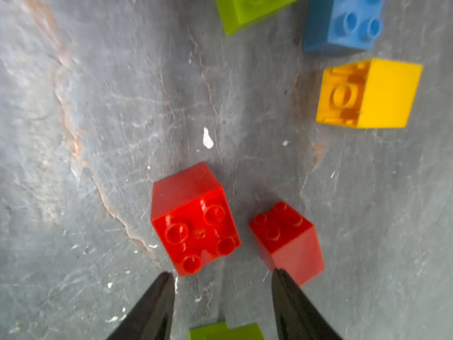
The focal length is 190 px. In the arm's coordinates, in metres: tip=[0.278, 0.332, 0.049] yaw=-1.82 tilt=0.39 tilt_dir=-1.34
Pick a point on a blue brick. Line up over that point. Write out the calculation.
Blue brick: pixel (345, 24)
Where the gripper would land: (204, 234)
Offset right in the image ≈ 0.065 m
Offset up in the image ≈ 0.113 m
Image right, in the arm's axes = (cos(yaw), sin(yaw)) = (cos(-1.82), sin(-1.82)) = (-0.247, -0.969)
Image up, in the arm's axes = (-sin(yaw), cos(yaw)) = (0.969, -0.247)
Move = offset right · image right + offset up · image up = 0.065 · (-0.247, -0.969) + 0.113 · (0.969, -0.247) = (0.093, -0.091) m
Goal = tip + move = (0.278, 0.332) + (0.093, -0.091) = (0.371, 0.241) m
Distance to move = √(0.093² + (-0.091)²) = 0.130 m
Lined up before the move (within 0.02 m)? 0.130 ≥ 0.02, so no
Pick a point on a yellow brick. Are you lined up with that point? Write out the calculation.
Yellow brick: pixel (367, 94)
Where the gripper would land: (204, 234)
Offset right in the image ≈ 0.079 m
Offset up in the image ≈ 0.083 m
Image right, in the arm's axes = (cos(yaw), sin(yaw)) = (cos(-1.82), sin(-1.82)) = (-0.247, -0.969)
Image up, in the arm's axes = (-sin(yaw), cos(yaw)) = (0.969, -0.247)
Move = offset right · image right + offset up · image up = 0.079 · (-0.247, -0.969) + 0.083 · (0.969, -0.247) = (0.061, -0.097) m
Goal = tip + move = (0.278, 0.332) + (0.061, -0.097) = (0.339, 0.235) m
Distance to move = √(0.061² + (-0.097)²) = 0.115 m
Lined up (within 0.02 m)? 0.115 ≥ 0.02, so no
